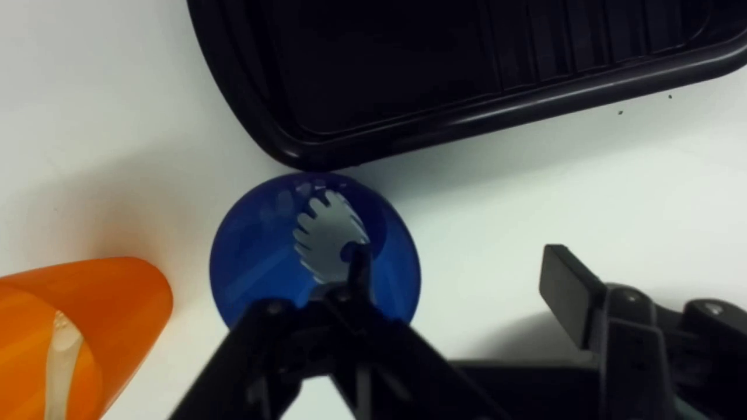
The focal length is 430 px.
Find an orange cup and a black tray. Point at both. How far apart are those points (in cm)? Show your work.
Orange cup: at (110, 315), depth: about 18.6 cm
Black tray: at (443, 128), depth: about 19.2 cm
Offset across the image: about 16.7 cm
Depth offset = 19.2 - 18.6 = 0.6 cm
Straight-line distance = sqrt(offset across the image^2 + depth offset^2) = sqrt(16.7^2 + 0.6^2) = 16.7 cm
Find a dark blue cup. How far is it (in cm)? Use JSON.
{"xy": [280, 251], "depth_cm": 20.3}
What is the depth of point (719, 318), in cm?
10.9
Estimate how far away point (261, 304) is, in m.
0.114
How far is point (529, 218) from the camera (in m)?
0.225
